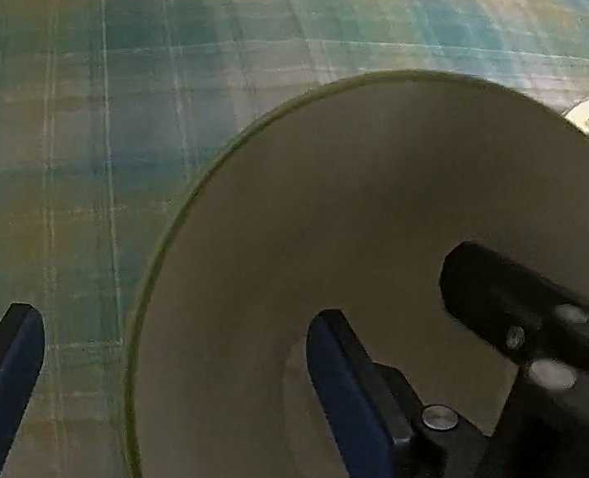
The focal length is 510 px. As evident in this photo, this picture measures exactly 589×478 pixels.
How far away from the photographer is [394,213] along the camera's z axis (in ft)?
0.42

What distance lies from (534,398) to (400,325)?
8.5 cm

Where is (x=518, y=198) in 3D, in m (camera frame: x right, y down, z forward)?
(0.059, -0.009, 0.123)

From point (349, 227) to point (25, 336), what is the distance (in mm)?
79

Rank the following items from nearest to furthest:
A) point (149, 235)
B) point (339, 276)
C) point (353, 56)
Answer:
point (339, 276), point (149, 235), point (353, 56)

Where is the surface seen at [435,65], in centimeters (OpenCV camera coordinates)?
(7.9, -8.9, 25.3)

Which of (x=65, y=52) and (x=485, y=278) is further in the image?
(x=65, y=52)

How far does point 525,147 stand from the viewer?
115 mm

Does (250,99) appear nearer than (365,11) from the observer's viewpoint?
Yes

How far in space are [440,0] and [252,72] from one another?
5.61 inches

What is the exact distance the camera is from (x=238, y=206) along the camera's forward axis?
3.93 inches

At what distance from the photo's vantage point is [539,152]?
0.12m

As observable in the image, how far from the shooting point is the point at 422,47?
25.5 cm

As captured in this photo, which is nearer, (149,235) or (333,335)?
(333,335)

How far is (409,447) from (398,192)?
65 millimetres

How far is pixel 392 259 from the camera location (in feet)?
0.44

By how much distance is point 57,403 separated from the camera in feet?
0.50

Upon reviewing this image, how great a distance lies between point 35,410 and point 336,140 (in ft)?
0.43

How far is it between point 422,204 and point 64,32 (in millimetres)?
178

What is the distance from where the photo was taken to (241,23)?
0.23 meters

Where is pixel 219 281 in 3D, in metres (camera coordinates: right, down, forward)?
(-0.015, 0.009, 0.102)

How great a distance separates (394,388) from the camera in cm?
9.0

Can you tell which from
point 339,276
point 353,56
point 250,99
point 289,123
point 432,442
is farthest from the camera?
point 353,56
